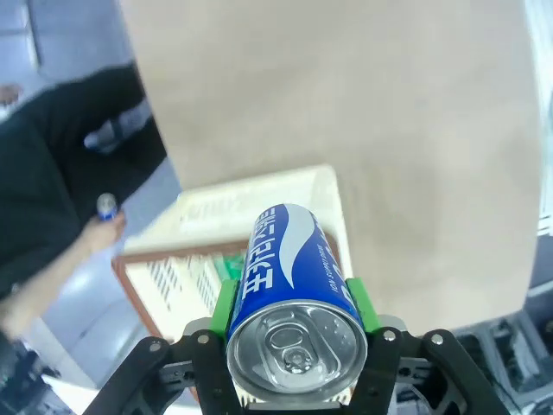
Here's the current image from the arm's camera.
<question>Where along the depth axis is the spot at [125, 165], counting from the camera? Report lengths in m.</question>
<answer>That's 0.814 m.</answer>
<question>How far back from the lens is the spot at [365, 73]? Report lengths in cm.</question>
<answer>It's roughly 37.7 cm from the lens.</answer>
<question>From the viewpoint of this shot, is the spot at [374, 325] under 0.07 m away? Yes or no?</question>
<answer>No.</answer>
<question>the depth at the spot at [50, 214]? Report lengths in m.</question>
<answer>That's 0.548 m.</answer>
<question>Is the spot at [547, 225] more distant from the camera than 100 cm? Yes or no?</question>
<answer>No.</answer>
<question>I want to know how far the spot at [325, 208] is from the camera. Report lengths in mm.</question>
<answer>It's about 317 mm away.</answer>
